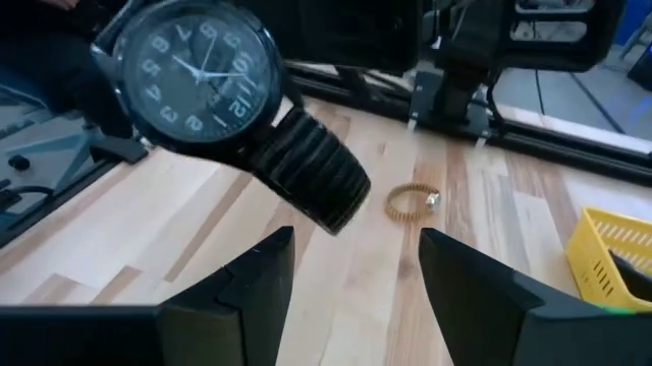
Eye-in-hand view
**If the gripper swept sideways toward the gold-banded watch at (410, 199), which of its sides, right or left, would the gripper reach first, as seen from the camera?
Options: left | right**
left

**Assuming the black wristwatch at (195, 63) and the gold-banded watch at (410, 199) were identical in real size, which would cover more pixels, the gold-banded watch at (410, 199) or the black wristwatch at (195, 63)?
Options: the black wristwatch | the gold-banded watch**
the black wristwatch

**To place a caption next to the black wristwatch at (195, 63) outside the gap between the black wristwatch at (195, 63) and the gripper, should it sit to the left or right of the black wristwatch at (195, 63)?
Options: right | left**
left

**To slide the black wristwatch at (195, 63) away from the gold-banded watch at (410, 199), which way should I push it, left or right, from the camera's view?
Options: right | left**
left

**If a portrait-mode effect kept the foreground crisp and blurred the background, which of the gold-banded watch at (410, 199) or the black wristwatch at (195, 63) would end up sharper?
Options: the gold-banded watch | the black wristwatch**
the black wristwatch

